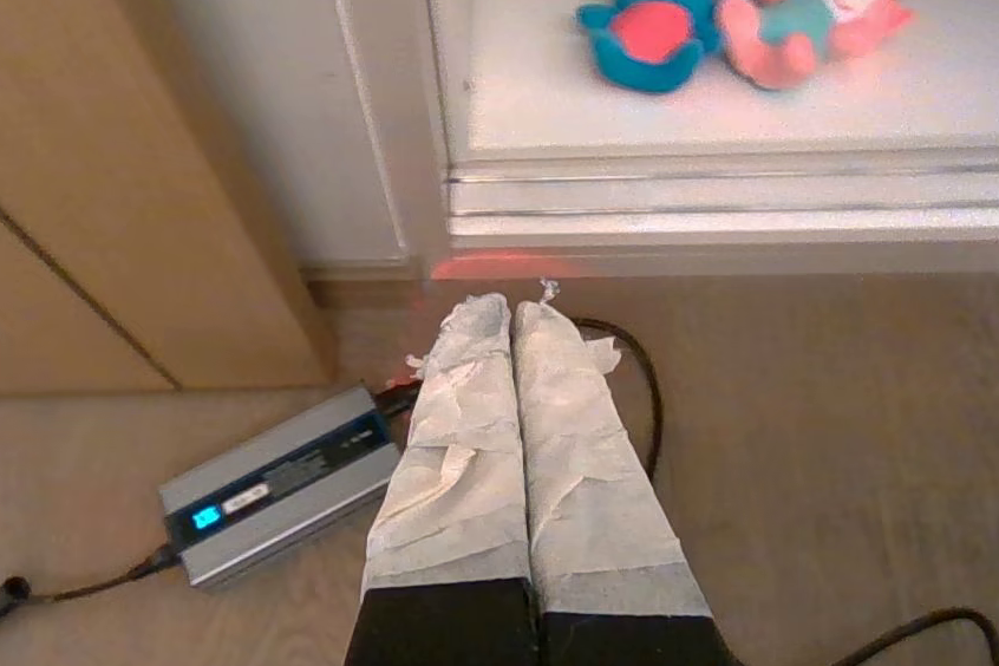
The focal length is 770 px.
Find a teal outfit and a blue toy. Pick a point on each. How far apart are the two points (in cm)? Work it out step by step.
Teal outfit: pixel (798, 13), depth ≈ 73.2 cm
Blue toy: pixel (651, 31), depth ≈ 74.4 cm
Offset in the image plane ≈ 14.0 cm
Depth offset = 74.4 - 73.2 = 1.2 cm
Distance = sqrt(offset in the image plane^2 + depth offset^2) = sqrt(14.0^2 + 1.2^2) = 14.1 cm
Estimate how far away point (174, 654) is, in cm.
68.4
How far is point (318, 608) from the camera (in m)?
0.687
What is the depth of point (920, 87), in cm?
76.2
